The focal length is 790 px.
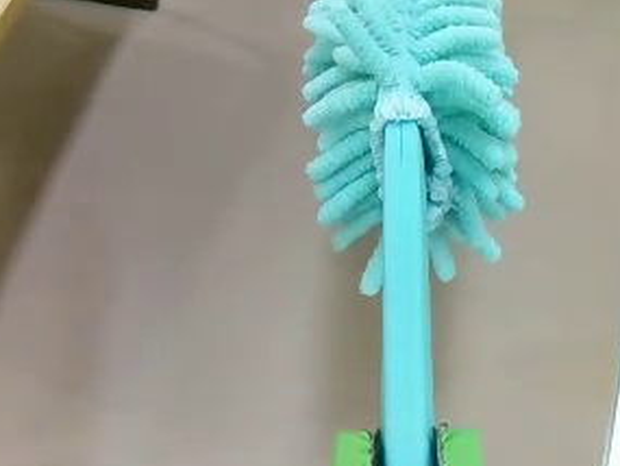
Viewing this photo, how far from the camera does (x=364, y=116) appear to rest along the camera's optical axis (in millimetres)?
219

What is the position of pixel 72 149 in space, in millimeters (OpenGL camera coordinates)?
(-174, 62, -561)

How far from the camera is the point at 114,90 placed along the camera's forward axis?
22.98 inches

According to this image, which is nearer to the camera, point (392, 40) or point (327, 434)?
point (392, 40)

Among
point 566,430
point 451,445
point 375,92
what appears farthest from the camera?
point 566,430

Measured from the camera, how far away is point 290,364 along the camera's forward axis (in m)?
0.49

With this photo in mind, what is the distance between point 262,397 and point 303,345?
0.139ft

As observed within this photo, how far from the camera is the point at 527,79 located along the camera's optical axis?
587 millimetres

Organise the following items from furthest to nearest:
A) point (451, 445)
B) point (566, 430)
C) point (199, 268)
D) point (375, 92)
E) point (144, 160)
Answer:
point (144, 160)
point (199, 268)
point (566, 430)
point (375, 92)
point (451, 445)

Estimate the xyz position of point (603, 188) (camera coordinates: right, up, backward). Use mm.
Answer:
(211, 33, -544)

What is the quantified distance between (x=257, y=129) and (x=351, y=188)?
0.34 m

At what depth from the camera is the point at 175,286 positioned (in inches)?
20.17

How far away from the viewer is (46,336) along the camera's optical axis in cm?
49.7

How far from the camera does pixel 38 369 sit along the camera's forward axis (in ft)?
1.60

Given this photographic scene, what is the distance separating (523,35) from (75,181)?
1.194ft

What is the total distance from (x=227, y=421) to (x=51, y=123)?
0.864 ft

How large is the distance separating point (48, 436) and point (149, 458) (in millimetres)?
67

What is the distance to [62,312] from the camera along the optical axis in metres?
0.51

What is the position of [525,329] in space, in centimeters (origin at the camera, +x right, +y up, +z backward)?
(13.9, -6.3, -49.7)

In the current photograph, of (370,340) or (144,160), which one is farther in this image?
(144,160)

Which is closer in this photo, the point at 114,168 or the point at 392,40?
the point at 392,40

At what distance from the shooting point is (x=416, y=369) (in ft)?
0.49

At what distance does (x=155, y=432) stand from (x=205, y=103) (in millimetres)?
243
